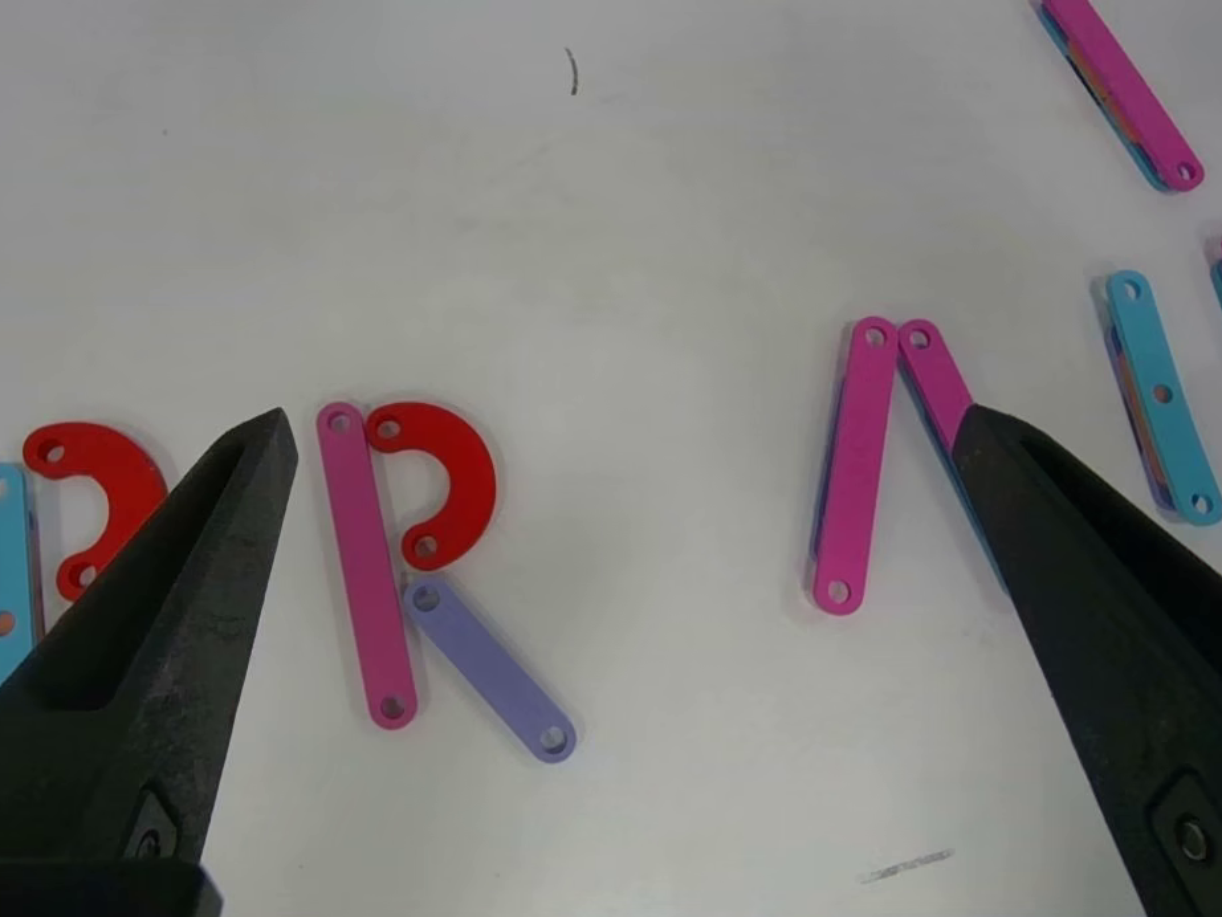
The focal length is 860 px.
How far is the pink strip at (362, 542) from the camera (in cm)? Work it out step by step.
Physical size ~ 13.1 cm
Endpoints: (337, 404), (396, 728)
Apparent size = sqrt((396 - 337)**2 + (728 - 404)**2) = 329 px
Depth = focal length * physical size / apparent size = 860 * 13.1 / 329 = 34.2 cm
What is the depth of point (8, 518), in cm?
31.6
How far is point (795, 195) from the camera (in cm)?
40.8
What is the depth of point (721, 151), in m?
0.411
